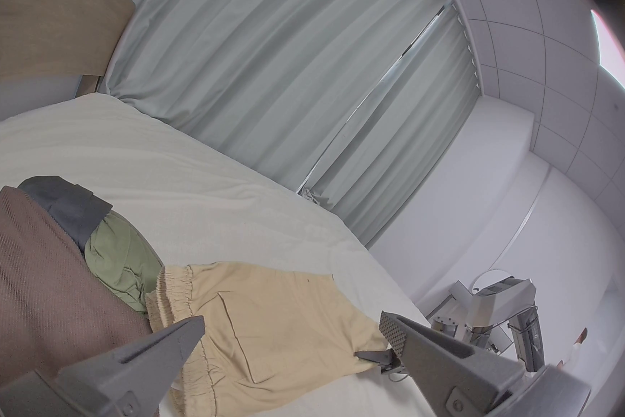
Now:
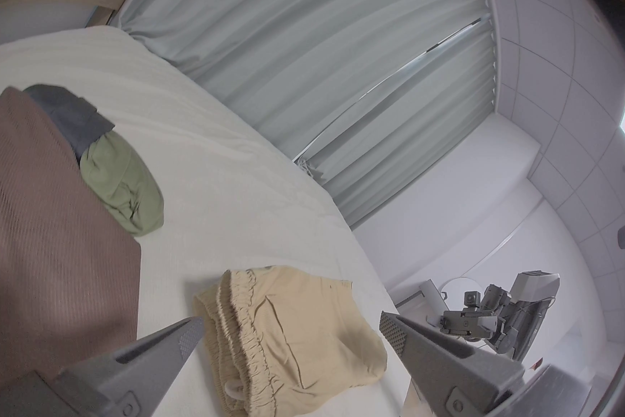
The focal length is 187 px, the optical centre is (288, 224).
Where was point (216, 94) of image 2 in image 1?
[211, 143]
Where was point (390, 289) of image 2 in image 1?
[419, 299]
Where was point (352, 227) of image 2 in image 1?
[368, 246]
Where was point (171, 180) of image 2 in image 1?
[174, 249]
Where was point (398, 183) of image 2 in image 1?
[406, 191]
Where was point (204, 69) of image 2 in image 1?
[195, 122]
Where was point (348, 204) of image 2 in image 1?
[359, 223]
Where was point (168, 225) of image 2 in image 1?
hidden
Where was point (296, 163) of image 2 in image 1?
[300, 194]
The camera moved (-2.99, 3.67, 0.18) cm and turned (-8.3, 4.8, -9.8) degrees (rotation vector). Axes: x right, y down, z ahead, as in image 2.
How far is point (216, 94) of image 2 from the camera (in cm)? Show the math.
Same point in image 1: (211, 143)
Lens distortion: too large to triangulate
Depth ≈ 87.8 cm
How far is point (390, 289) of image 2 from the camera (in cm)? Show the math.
Same point in image 1: (419, 299)
Lens distortion: too large to triangulate
Depth ≈ 210.6 cm
